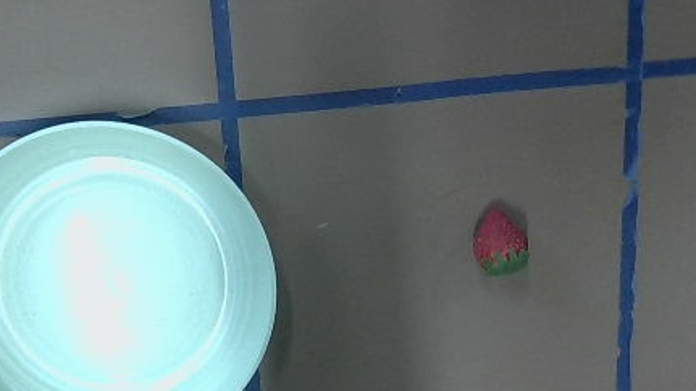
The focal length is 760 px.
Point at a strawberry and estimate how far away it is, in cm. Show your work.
Location: (499, 243)
Opposite edges: (478, 225), (520, 267)
Span in the image = sqrt((520 - 478)**2 + (267 - 225)**2) = 59 px
Actual span ~ 3.5 cm
Distance = focal length * actual span / span in the image = 760 * 3.5 / 59 = 45.1 cm
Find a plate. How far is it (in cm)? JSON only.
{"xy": [105, 272], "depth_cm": 45.4}
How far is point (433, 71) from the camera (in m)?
0.439
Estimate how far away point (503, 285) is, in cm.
47.0
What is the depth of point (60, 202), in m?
0.443
